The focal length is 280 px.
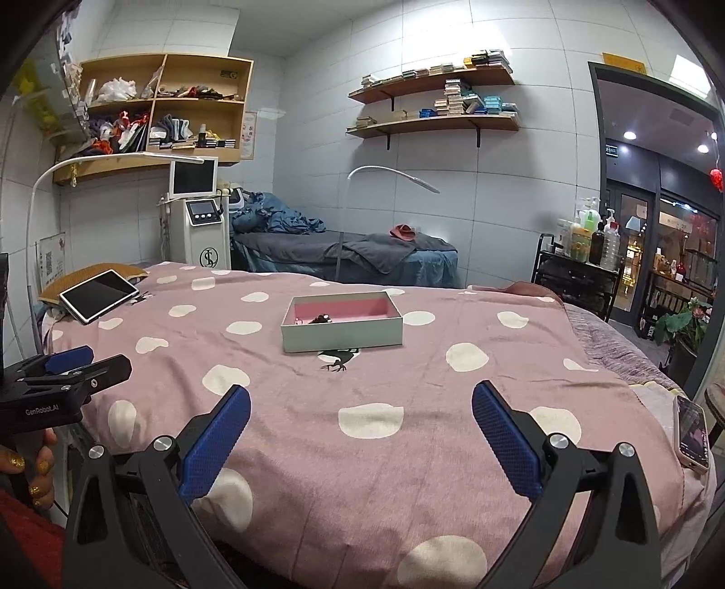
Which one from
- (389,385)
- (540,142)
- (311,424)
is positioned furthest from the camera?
(540,142)

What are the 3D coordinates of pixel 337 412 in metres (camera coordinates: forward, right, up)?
(0.294, -0.027, -0.119)

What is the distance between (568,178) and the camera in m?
1.028

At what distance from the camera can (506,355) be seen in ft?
1.259

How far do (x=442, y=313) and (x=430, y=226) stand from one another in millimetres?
1280

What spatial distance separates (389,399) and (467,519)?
17.2cm

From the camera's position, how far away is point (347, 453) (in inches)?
8.99

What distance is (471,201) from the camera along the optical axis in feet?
4.801

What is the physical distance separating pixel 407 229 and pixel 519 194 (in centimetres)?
69.1

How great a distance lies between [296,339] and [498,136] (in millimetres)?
1562

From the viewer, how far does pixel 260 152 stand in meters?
2.653

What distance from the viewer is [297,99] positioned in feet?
7.584

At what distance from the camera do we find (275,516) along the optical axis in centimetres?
16.9

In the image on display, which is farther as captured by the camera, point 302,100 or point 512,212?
point 302,100

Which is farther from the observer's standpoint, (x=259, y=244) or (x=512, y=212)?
(x=259, y=244)

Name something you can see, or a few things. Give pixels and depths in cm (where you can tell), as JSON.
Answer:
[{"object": "phone", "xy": [692, 432]}, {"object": "pale green box", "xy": [342, 335], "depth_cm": 44.5}, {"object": "tablet", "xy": [99, 295]}, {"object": "pink spotted bedspread", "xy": [407, 385], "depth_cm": 34.2}]

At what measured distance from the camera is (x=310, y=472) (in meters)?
0.205

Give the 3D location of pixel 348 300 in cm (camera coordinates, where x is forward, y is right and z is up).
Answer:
(58.0, -2.8, 1.0)
